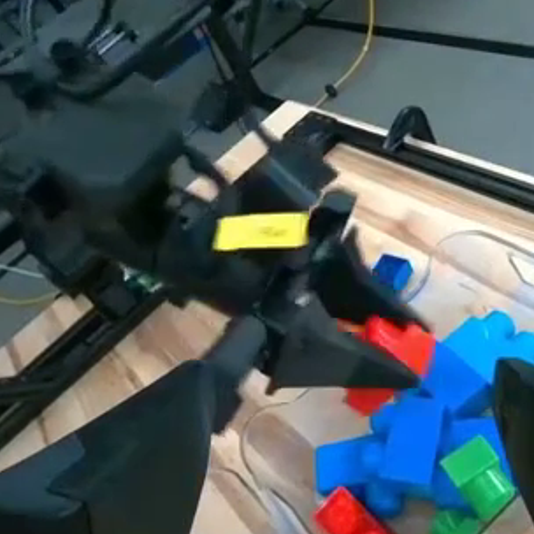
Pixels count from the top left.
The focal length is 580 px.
### To bring the small blue block at (406, 469) to the middle of the view, should the viewport pan right or left?
right

### Which way must the camera pan, left or right, for the big blue block at (348, 459) to arrive at the middle of the frame?
right

